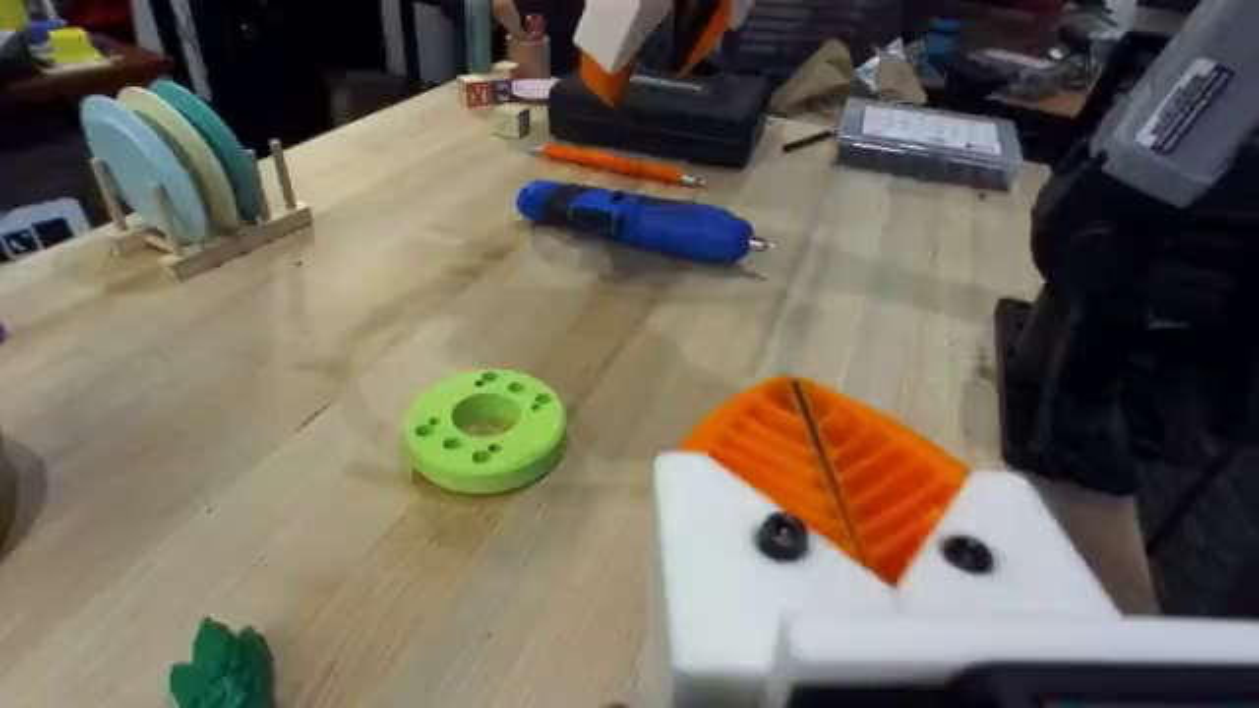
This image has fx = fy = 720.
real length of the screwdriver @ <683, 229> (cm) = 22.2
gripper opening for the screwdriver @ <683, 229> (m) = 0.042
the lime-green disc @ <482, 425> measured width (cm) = 8.5
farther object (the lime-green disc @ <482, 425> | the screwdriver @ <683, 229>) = screwdriver
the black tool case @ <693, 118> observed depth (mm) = 766
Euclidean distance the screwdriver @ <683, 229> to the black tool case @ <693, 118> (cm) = 24.1
